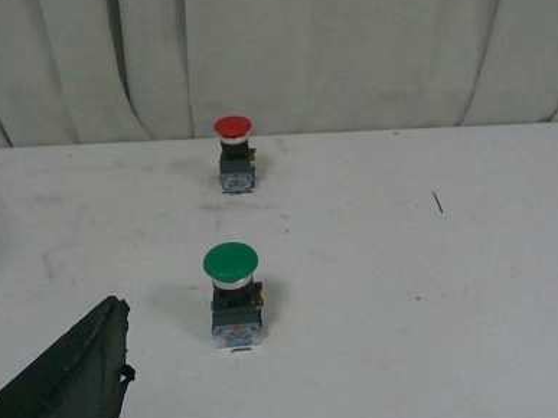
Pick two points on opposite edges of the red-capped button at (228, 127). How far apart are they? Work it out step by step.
Actual size: about 3.6 cm
Endpoints: (214, 127), (250, 127)
Apparent size = 250 - 214 = 36 px
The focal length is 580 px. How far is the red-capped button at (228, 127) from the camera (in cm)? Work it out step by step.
Depth = focal length * actual size / apparent size = 580 * 3.6 / 36 = 58.0 cm
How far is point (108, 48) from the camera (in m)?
0.624
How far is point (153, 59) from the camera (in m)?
0.638
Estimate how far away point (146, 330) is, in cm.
44.4
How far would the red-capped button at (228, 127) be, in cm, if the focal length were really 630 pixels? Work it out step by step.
Depth = focal length * actual size / apparent size = 630 * 3.6 / 36 = 63.0 cm
